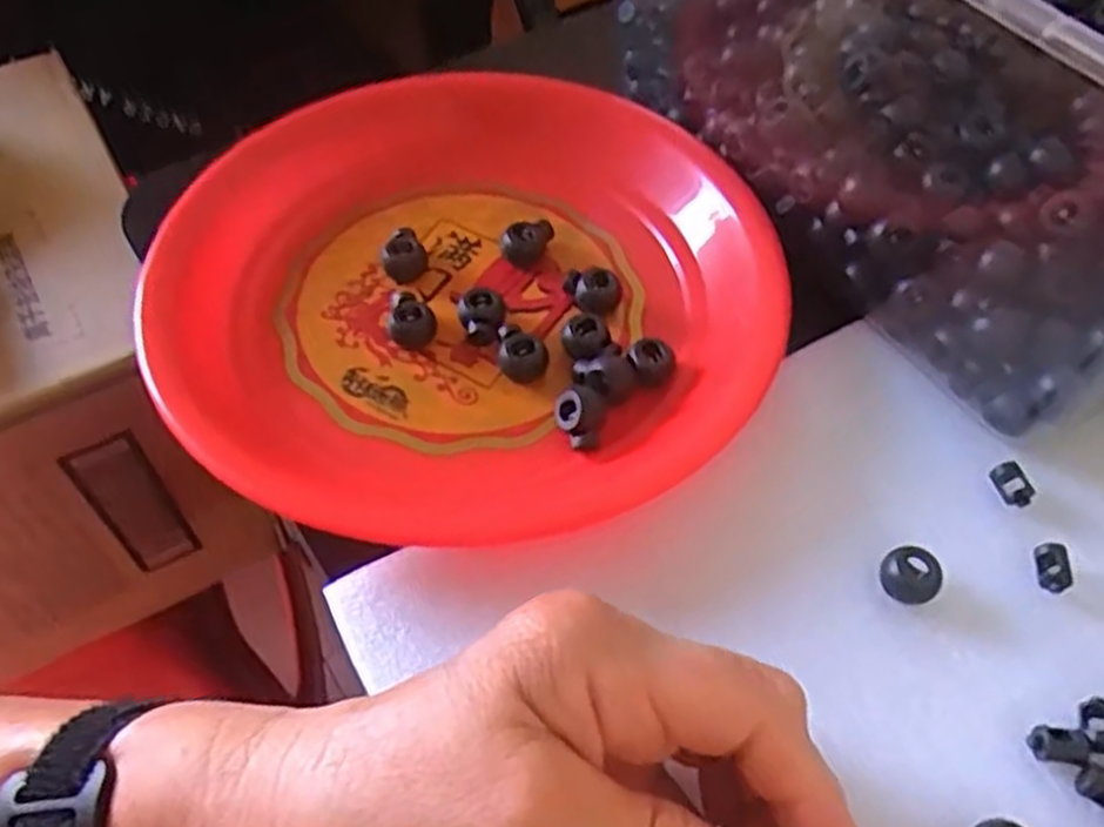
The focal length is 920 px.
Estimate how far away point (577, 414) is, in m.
0.310
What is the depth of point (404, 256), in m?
0.357
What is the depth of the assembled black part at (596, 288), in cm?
35.1
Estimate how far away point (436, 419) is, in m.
0.322
